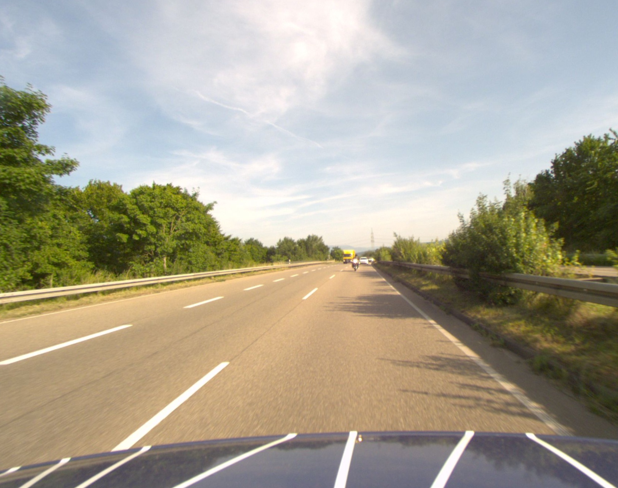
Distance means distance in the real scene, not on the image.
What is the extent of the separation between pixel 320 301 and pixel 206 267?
17.2 meters

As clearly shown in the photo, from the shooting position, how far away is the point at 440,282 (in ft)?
46.0

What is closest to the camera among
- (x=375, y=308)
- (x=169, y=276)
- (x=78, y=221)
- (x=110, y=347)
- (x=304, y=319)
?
(x=110, y=347)

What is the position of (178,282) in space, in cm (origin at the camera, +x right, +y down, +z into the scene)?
(-775, 243, 2219)

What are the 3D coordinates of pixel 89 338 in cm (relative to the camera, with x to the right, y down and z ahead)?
(-490, 220, 849)

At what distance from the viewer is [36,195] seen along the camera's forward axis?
45.3 feet

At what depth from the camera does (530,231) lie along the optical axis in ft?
22.4

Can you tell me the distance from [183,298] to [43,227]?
24.6 feet

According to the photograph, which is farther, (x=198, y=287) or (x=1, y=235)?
(x=198, y=287)

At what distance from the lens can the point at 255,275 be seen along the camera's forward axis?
3312 centimetres

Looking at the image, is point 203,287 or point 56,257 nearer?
point 56,257

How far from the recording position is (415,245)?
22866mm

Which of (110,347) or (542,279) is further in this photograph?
(110,347)

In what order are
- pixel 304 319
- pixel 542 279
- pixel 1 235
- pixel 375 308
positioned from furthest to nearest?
pixel 1 235 → pixel 375 308 → pixel 304 319 → pixel 542 279

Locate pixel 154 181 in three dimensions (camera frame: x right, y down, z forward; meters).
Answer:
(-15.17, -6.14, 37.58)

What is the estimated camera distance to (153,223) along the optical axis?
75.4 feet

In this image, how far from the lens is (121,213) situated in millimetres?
24752

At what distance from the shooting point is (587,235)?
3267cm

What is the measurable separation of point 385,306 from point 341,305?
150cm

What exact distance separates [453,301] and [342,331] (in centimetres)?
421

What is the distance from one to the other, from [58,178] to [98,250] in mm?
12754

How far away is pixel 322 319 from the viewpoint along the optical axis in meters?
9.10

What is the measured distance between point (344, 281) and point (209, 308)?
10.8 m
